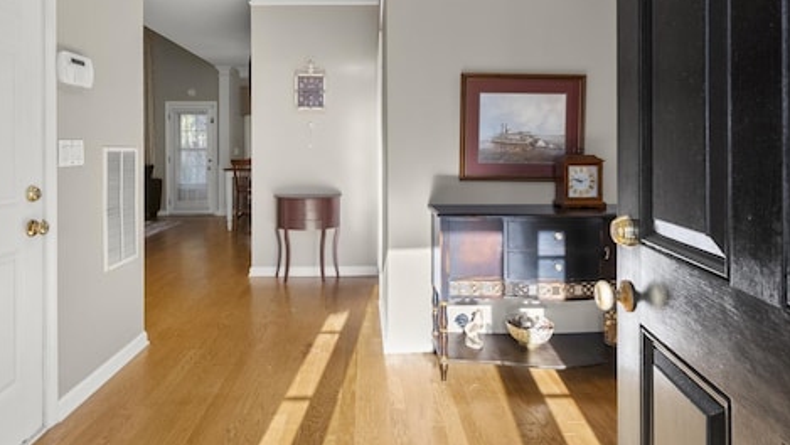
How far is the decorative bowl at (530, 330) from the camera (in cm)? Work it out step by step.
Endpoints: (507, 331), (554, 331)
Actual size ≈ 24.5 cm
Size in pixels = 554 − 507 = 47 px
Focal length ≈ 520 px
Distance from the camera = focal length × actual size ÷ size in pixels = 520 × 24.5 ÷ 47 = 271.1 cm
